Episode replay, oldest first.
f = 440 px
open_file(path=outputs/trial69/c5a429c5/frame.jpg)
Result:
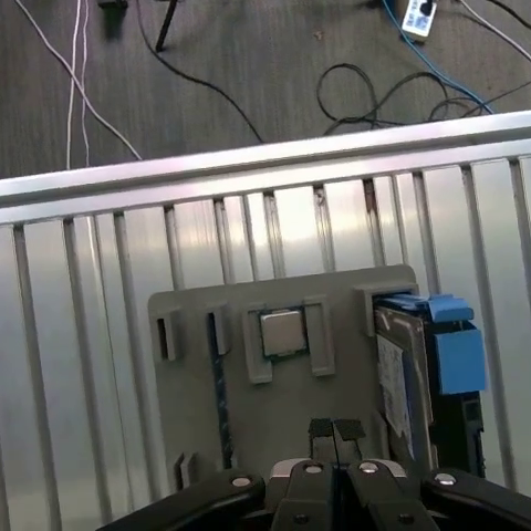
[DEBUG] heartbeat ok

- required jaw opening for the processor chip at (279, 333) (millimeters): 32
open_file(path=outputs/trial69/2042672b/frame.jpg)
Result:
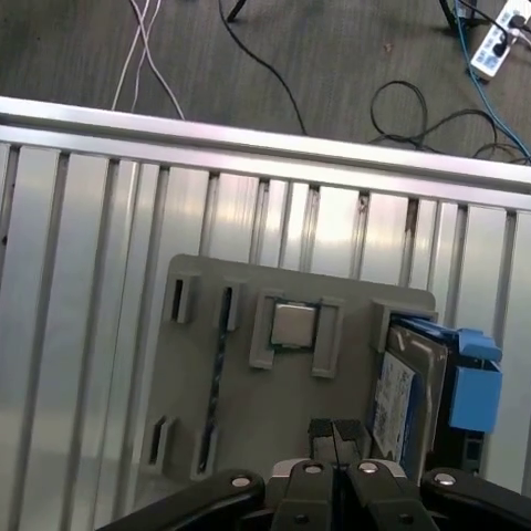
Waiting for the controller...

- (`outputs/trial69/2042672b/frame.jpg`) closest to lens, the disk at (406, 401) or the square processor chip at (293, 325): disk
